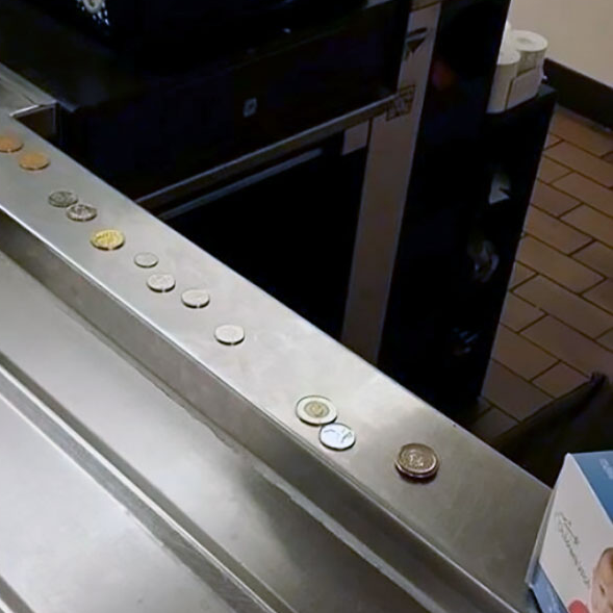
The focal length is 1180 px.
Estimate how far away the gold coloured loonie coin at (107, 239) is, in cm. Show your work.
Edge pixels: (90, 242), (125, 238)
Actual size ≈ 2.8 cm
Size in pixels = √((125 - 90)² + (242 - 238)²) = 35 px
Distance = focal length × actual size / size in pixels = 1180 × 2.8 / 35 = 94.4 cm
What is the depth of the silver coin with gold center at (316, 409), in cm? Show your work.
Edge pixels: (295, 412), (337, 412)
Actual size ≈ 2.8 cm
Size in pixels = 337 - 295 = 42 px
Distance = focal length × actual size / size in pixels = 1180 × 2.8 / 42 = 78.7 cm
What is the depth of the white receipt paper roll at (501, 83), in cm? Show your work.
Edge pixels: (512, 44), (495, 113)
Actual size ≈ 10.2 cm
Size in pixels = √((512 - 495)² + (113 - 44)²) = 71 px
Distance = focal length × actual size / size in pixels = 1180 × 10.2 / 71 = 169.5 cm
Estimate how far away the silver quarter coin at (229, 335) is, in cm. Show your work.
Edge pixels: (214, 335), (245, 335)
Actual size ≈ 2.2 cm
Size in pixels = 245 - 214 = 31 px
Distance = focal length × actual size / size in pixels = 1180 × 2.2 / 31 = 83.7 cm
